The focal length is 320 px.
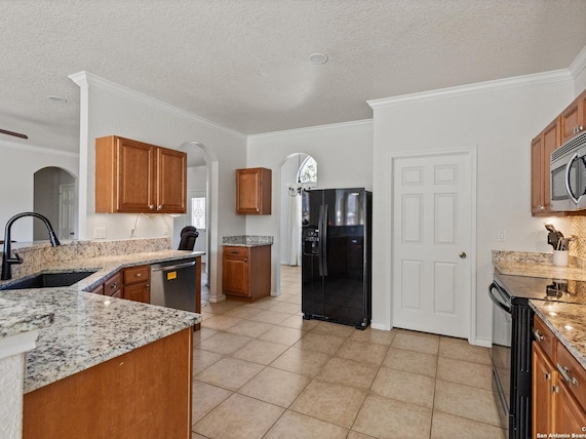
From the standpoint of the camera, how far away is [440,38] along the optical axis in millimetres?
2483

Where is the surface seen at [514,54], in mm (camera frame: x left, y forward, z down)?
(-1865, 2691, -1384)

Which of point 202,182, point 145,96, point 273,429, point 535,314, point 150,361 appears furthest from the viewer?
point 202,182

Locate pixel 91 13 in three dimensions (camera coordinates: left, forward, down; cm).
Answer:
(139, 224, -142)

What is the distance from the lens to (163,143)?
4.02 meters

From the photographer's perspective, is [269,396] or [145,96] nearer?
[269,396]

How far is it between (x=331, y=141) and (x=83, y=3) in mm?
3343

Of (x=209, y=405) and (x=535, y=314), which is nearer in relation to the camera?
(x=535, y=314)

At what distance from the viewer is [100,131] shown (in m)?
3.30

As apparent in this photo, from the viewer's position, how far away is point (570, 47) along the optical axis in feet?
8.39

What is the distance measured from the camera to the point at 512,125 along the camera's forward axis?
3.18 m

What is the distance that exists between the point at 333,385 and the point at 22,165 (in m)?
7.06

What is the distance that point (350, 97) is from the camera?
12.2ft

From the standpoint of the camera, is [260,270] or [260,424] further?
[260,270]

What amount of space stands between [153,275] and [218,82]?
2060 mm

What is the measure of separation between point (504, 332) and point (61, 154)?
321 inches

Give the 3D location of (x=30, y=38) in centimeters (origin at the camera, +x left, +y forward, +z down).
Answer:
(206, 256, -142)

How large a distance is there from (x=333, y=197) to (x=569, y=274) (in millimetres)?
2319

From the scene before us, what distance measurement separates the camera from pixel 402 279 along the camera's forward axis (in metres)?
3.73

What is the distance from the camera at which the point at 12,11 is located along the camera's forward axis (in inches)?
87.6

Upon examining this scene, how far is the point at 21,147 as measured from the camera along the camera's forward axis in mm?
6214

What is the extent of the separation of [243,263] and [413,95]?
3.17m

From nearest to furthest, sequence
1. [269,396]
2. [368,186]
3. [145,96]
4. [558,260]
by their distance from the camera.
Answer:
[269,396], [558,260], [145,96], [368,186]
